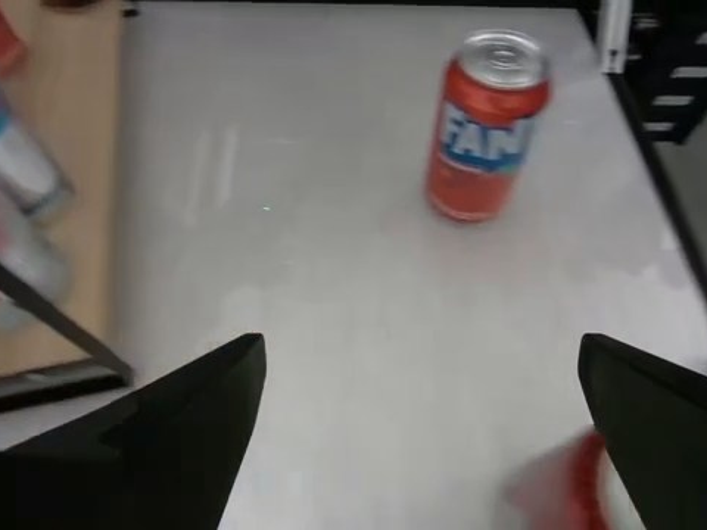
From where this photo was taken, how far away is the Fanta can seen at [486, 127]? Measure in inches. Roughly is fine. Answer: The Fanta can seen at [486, 127] sits about 11in away.
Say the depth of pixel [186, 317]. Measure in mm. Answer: Depth: 316mm.
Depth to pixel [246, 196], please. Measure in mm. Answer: It's 368mm away.
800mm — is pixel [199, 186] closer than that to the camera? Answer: yes
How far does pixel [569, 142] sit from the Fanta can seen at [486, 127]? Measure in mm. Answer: approx 170mm
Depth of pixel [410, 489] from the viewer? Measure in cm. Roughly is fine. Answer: Looks like 26cm.
